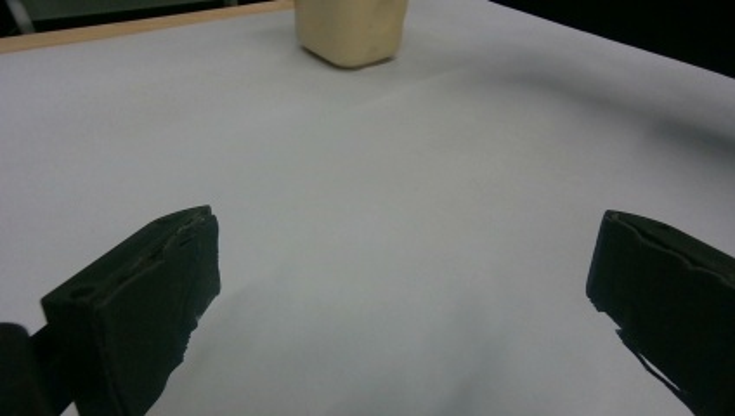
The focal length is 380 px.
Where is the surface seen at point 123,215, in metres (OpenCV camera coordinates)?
(-0.123, 0.004, 0.189)

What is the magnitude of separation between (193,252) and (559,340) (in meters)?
0.156

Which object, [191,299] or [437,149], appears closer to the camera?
[191,299]

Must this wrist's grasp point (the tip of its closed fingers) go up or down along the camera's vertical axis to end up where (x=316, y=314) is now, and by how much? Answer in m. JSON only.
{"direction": "down", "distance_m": 0.038}

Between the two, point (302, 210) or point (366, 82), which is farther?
point (366, 82)

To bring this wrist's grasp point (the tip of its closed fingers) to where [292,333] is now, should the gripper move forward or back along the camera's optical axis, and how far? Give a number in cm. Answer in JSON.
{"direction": "forward", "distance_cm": 3.9}

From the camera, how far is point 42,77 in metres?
0.279

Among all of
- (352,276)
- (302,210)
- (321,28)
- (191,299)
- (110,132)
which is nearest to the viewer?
(191,299)

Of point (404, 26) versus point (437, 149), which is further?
point (404, 26)

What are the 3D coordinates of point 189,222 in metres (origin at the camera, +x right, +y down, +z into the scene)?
(-0.037, 0.003, 0.078)

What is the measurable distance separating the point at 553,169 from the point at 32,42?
44.2cm

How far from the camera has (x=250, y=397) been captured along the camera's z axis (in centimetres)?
13.4

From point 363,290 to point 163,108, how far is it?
0.202m

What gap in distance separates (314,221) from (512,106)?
0.723ft

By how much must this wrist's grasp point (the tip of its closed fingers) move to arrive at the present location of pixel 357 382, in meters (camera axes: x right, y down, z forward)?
(-0.013, 0.058, 0.028)

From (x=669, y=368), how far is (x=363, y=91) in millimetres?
287

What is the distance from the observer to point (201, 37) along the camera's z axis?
1.199 ft

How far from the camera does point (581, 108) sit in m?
0.340

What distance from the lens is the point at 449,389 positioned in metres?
0.144

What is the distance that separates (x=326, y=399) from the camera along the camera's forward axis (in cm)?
13.6

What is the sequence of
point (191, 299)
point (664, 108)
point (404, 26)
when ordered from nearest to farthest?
point (191, 299) → point (664, 108) → point (404, 26)

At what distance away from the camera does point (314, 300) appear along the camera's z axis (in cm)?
16.6

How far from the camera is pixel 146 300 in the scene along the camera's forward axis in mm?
63

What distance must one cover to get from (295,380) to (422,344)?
0.053 metres

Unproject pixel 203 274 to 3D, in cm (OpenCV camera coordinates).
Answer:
(-3.6, 1.4, 8.2)

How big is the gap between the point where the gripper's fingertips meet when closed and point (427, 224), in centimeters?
9.7

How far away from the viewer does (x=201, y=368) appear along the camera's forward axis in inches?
5.48
